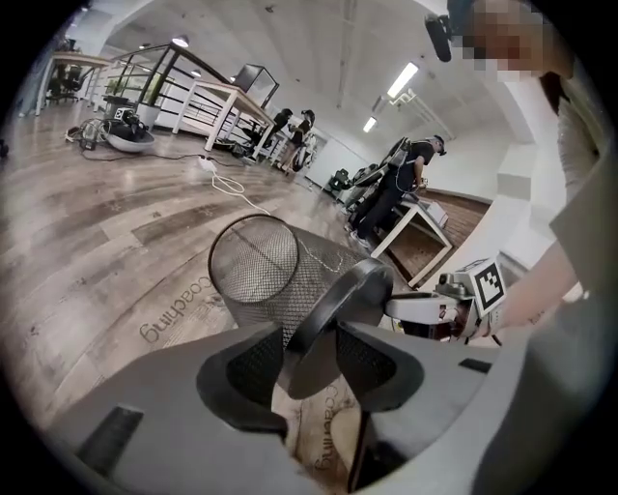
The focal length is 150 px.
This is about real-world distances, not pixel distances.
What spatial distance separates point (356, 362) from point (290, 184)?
2.581 meters

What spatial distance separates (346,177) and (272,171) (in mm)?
3637

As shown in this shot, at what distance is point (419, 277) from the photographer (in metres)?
1.593

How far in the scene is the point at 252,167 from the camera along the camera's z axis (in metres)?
1.761

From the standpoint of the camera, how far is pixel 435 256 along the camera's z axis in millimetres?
1532

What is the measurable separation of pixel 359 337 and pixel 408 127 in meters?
5.428

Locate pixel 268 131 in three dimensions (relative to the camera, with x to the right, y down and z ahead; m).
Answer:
(-0.712, -2.001, 2.080)

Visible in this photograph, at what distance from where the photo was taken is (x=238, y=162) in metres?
1.556

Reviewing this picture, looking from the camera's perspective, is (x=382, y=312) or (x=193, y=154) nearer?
(x=382, y=312)

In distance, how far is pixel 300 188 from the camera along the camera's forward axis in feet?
8.874

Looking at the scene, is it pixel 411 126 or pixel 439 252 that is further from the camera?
pixel 411 126

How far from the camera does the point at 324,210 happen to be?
221.3 centimetres

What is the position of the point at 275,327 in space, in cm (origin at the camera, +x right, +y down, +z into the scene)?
(-2.2, 5.2, 8.6)

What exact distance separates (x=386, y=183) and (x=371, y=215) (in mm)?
425

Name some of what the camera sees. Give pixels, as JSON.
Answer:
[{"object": "white ceiling", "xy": [318, 48]}]

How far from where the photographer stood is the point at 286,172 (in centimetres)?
330.6

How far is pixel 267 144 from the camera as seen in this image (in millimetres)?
2543

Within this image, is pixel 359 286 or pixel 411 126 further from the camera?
pixel 411 126
